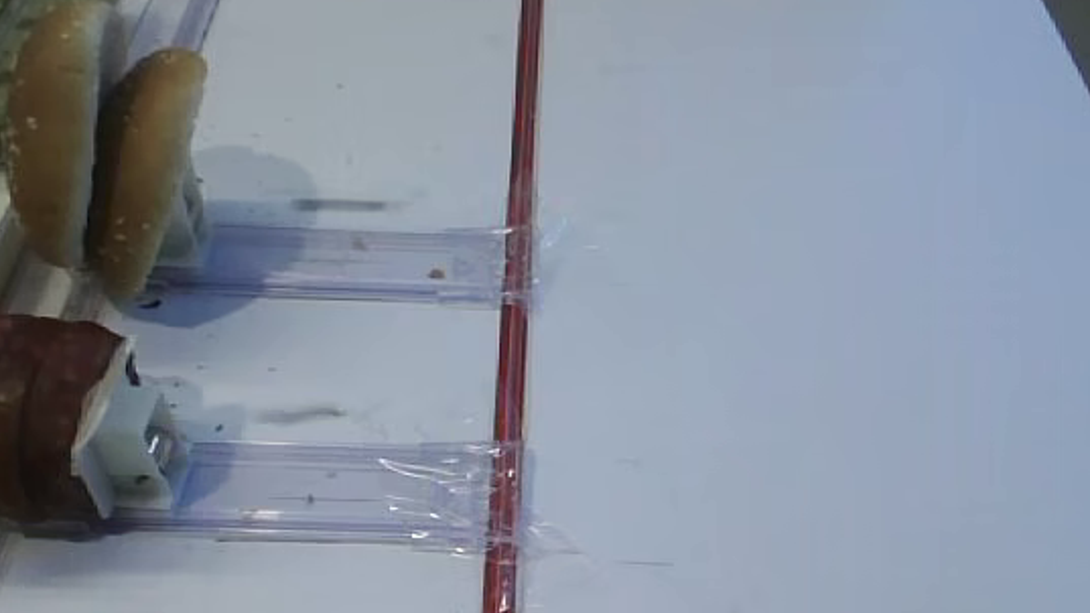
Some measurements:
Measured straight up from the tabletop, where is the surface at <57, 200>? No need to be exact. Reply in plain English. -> Its height is 3 in.
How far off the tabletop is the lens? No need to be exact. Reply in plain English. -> The camera is at 11 in.
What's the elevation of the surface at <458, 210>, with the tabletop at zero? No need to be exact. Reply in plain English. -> Its height is 0 in.
